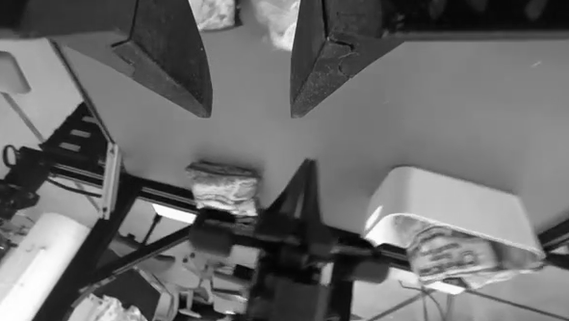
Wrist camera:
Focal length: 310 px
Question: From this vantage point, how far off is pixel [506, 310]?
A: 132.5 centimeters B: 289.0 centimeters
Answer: B

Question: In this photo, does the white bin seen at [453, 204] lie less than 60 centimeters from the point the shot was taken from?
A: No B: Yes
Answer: B

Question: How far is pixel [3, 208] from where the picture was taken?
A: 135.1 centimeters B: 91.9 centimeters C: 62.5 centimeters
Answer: C

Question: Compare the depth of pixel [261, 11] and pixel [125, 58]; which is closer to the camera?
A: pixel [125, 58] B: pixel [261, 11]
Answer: A

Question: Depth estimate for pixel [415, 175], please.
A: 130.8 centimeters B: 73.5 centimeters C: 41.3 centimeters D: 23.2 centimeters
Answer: C

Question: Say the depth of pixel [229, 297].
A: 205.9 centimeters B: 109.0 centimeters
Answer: B

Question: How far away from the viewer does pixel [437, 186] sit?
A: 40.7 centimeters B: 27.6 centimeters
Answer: A

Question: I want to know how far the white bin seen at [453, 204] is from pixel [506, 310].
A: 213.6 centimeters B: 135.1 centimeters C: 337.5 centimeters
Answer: C

